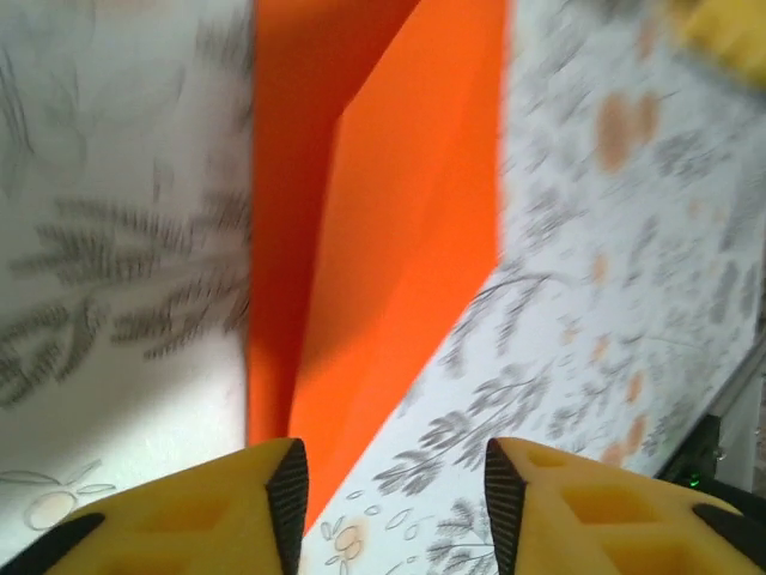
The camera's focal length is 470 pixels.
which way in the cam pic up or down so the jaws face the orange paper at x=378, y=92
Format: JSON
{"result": "up"}
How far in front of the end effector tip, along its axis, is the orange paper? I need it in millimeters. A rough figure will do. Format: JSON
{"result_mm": 76}
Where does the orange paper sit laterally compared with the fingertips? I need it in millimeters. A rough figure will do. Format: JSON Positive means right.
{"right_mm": -4}
